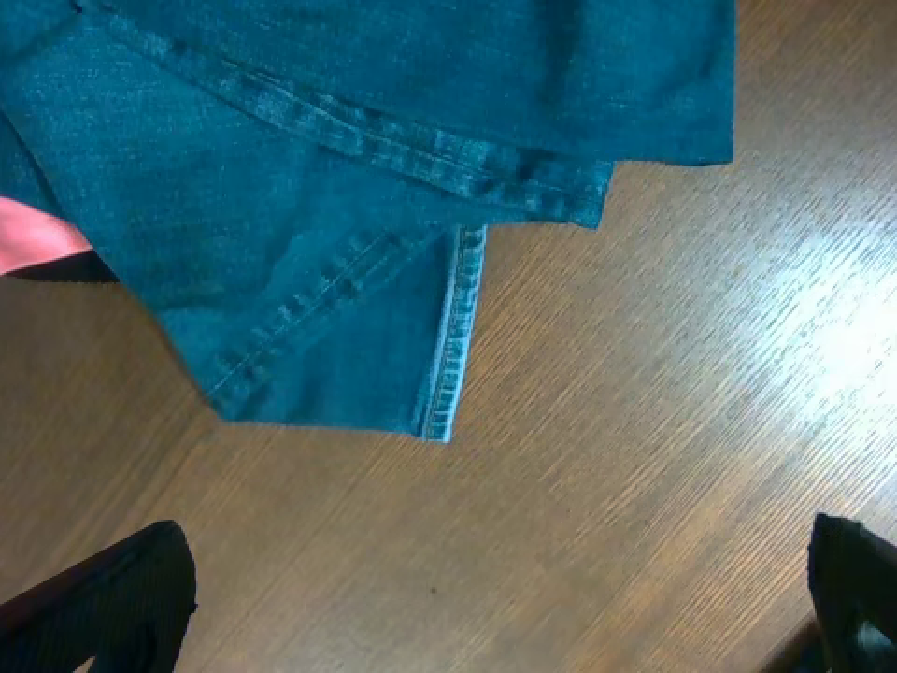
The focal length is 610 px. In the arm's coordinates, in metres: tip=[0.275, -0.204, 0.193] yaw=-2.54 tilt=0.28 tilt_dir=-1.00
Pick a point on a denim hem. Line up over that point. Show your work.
Denim hem: pixel (451, 361)
Spot straight below the gripper: (478, 344)
Offset right in the image ≈ -0.013 m
Offset up in the image ≈ -0.007 m
Image right, in the arm's axes = (cos(yaw), sin(yaw)) = (cos(-2.54), sin(-2.54)) = (-0.824, -0.566)
Image up, in the arm's axes = (-sin(yaw), cos(yaw)) = (0.566, -0.824)
Move = offset right × image right + offset up × image up = -0.013 × (-0.824, -0.566) + (-0.007) × (0.566, -0.824) = (0.007, 0.013) m
Target = tip + move = (0.275, -0.204) + (0.007, 0.013) = (0.282, -0.191) m
Length of the move = √(0.007² + 0.013²) = 0.015 m
Lined up to begin with (within 0.02 m)? 0.015 < 0.02, so yes
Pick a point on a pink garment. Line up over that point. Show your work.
Pink garment: pixel (19, 240)
Spot straight below the gripper: (478, 344)
Offset right in the image ≈ -0.181 m
Offset up in the image ≈ 0.049 m
Image right, in the arm's axes = (cos(yaw), sin(yaw)) = (cos(-2.54), sin(-2.54)) = (-0.824, -0.566)
Image up, in the arm's axes = (-sin(yaw), cos(yaw)) = (0.566, -0.824)
Move = offset right × image right + offset up × image up = -0.181 × (-0.824, -0.566) + 0.049 × (0.566, -0.824) = (0.177, 0.062) m
Target = tip + move = (0.275, -0.204) + (0.177, 0.062) = (0.452, -0.142) m
Length of the move = √(0.177² + 0.062²) = 0.188 m
Lined up to begin with (within 0.02 m)? 0.188 ≥ 0.02, so no
